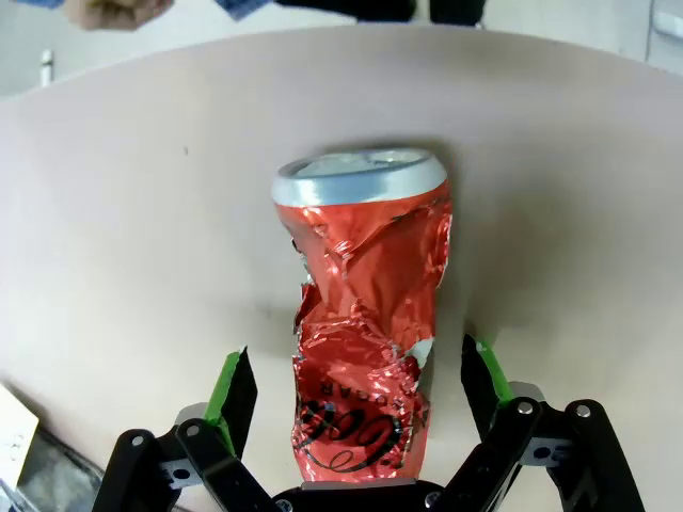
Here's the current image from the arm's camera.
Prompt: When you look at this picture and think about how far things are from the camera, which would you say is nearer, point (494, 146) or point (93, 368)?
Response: Looks like point (494, 146).

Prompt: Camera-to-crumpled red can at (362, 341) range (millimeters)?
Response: 106 millimetres or so.

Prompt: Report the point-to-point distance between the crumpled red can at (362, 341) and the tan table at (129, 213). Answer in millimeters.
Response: Looks like 132 millimetres.

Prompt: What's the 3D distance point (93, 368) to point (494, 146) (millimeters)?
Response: Somewhere around 282 millimetres.

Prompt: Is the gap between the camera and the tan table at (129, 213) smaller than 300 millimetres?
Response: Yes

